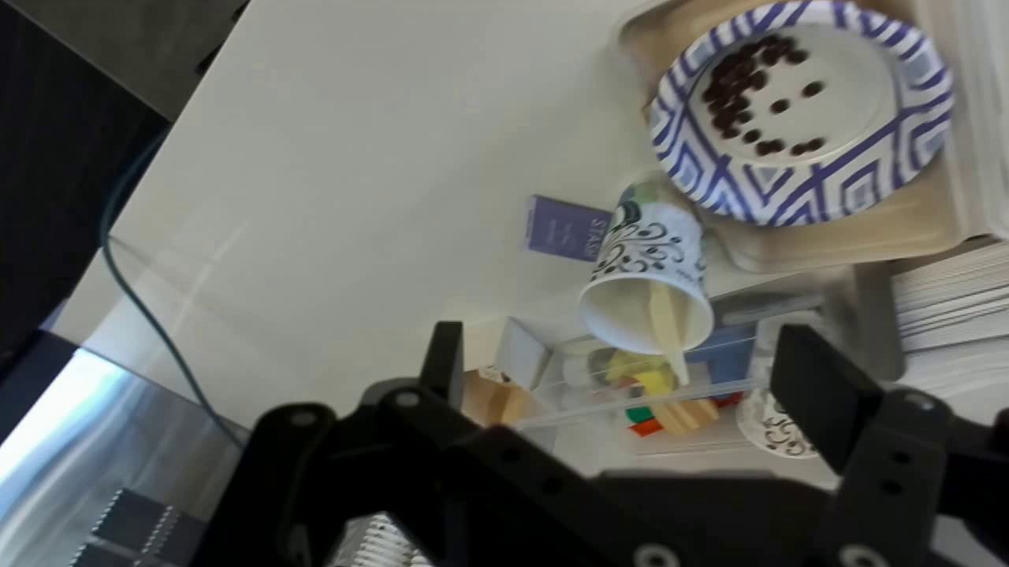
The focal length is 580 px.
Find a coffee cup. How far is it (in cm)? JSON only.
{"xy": [642, 248], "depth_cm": 36.8}
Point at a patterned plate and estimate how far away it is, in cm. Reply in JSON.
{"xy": [855, 90], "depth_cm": 31.9}
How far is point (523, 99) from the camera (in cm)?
40.4
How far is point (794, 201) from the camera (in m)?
0.366
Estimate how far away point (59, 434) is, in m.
1.092
